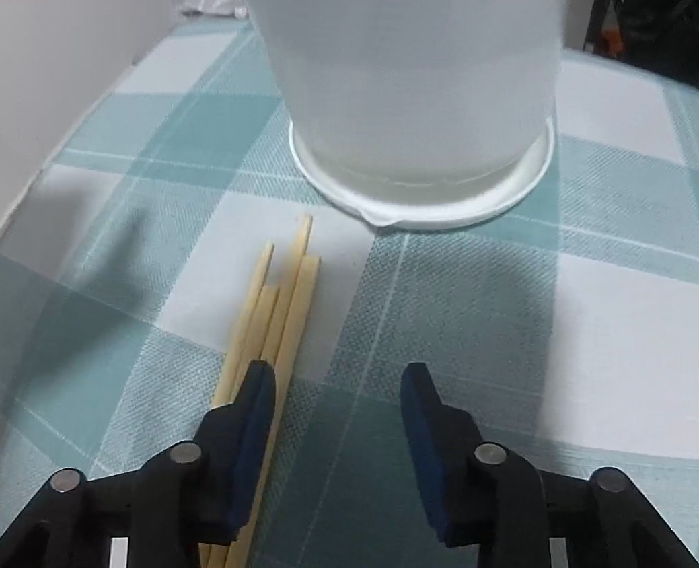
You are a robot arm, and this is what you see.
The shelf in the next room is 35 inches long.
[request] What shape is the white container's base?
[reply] The base is round.
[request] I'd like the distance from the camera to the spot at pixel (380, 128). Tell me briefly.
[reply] Looks like 11 centimeters.
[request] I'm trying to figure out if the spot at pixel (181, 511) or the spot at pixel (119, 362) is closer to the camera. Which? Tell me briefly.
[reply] the spot at pixel (181, 511)
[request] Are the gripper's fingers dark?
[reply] Yes, they are.
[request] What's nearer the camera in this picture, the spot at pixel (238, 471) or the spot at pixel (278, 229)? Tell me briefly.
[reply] Looks like the spot at pixel (238, 471).
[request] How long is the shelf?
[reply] 35 inches
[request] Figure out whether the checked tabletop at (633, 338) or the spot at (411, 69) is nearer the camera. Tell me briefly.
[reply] The spot at (411, 69), by the look of it.
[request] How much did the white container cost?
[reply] Can't tell from the photo.
